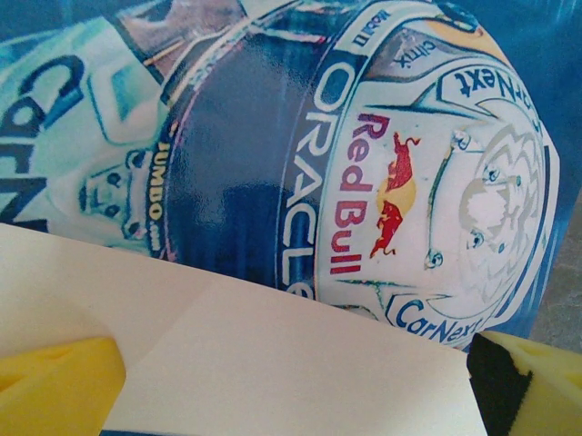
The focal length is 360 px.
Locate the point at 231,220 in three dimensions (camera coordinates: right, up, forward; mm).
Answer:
(-15, 0, 97)

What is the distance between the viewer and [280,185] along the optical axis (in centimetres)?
10.0

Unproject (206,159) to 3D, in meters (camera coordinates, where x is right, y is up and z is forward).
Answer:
(-0.020, 0.015, 0.090)

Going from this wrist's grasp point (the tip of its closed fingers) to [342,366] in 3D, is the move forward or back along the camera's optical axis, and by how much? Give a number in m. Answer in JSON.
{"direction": "forward", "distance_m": 0.034}

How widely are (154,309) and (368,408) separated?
0.312 ft

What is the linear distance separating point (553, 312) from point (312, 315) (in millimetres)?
148

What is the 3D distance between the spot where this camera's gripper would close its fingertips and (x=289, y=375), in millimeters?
29

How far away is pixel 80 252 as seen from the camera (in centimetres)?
8.3

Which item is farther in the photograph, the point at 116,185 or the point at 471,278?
the point at 471,278

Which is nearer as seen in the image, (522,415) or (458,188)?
(522,415)

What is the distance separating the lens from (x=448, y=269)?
0.139 m

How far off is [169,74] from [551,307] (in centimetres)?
20.8

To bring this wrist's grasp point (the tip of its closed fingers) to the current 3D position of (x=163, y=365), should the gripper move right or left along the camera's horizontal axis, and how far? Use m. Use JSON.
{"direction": "left", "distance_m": 0.035}

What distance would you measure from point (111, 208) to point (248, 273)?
0.040m

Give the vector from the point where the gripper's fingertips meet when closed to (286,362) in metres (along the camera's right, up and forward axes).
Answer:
(-0.001, -0.012, 0.022)

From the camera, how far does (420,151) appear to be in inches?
4.62

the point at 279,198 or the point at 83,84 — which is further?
the point at 279,198

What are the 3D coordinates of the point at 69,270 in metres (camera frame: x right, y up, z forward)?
(-0.051, -0.012, 0.083)

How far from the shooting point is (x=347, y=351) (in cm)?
12.6

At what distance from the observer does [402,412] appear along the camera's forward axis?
147mm

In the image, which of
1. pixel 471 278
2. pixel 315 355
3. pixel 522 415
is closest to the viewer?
pixel 522 415

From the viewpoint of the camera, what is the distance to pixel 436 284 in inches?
5.43

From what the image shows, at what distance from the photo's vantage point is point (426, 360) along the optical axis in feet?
0.477

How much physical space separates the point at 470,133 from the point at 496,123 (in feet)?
0.045

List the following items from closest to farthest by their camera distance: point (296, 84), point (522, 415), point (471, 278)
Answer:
point (522, 415) < point (296, 84) < point (471, 278)

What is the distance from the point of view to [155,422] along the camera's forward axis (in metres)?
0.103
